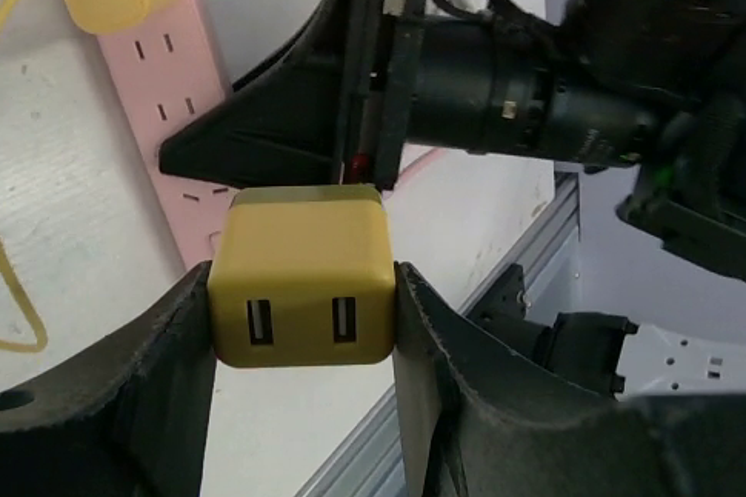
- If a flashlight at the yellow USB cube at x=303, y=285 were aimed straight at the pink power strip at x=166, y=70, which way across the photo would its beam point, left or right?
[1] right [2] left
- 2
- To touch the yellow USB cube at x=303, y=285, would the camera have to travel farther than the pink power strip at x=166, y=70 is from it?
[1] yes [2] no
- 2
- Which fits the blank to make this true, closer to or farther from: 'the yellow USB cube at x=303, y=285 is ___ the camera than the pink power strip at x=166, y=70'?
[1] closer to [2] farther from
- 1
